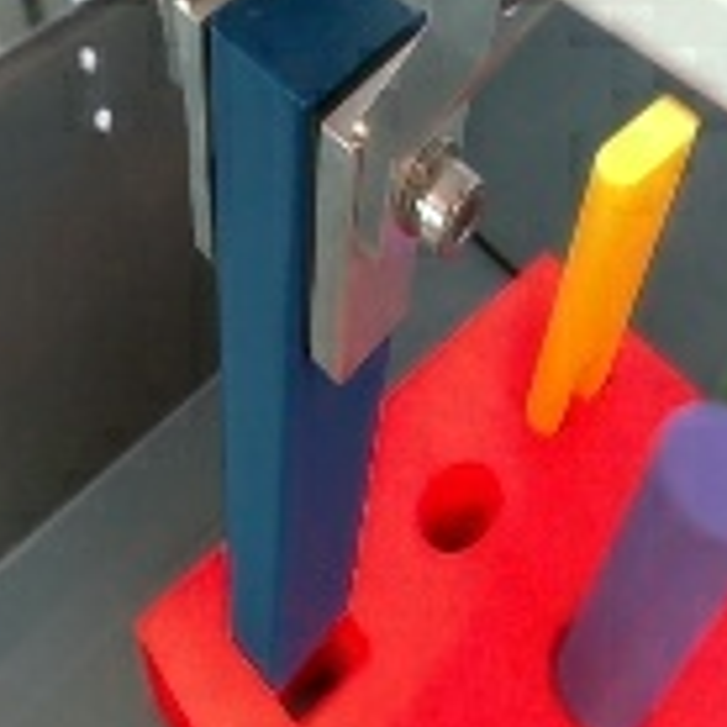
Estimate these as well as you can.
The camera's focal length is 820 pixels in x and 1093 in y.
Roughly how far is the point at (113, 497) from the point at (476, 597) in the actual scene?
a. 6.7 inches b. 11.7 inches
a. 6.7 inches
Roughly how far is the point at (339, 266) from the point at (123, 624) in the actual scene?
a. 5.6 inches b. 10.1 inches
b. 10.1 inches
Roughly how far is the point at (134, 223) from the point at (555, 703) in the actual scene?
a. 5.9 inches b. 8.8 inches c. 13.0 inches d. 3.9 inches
b. 8.8 inches
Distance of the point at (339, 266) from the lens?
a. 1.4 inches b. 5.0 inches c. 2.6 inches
b. 5.0 inches
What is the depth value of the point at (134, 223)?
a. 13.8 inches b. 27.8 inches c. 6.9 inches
a. 13.8 inches
